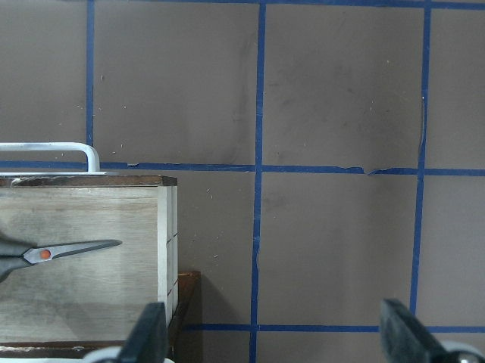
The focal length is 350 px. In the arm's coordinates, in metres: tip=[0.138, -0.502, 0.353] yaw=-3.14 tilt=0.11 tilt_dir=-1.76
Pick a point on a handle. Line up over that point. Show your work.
Handle: pixel (5, 147)
Spot straight below the gripper: (250, 222)
Error right in the image ≈ -0.252 m
Error up in the image ≈ 0.100 m
Image right, in the arm's axes = (cos(yaw), sin(yaw)) = (cos(-3.14), sin(-3.14)) = (-1.000, -0.002)
Image up, in the arm's axes = (-sin(yaw), cos(yaw)) = (0.002, -1.000)
Move = error right · image right + error up · image up = -0.252 · (-1.000, -0.002) + 0.100 · (0.002, -1.000) = (0.252, -0.099) m
New position = tip + move = (0.138, -0.502) + (0.252, -0.099) = (0.390, -0.601) m
Length of the move = √(0.252² + (-0.099)²) = 0.271 m
Lined up before the move (within 0.02 m)? 0.271 ≥ 0.02, so no
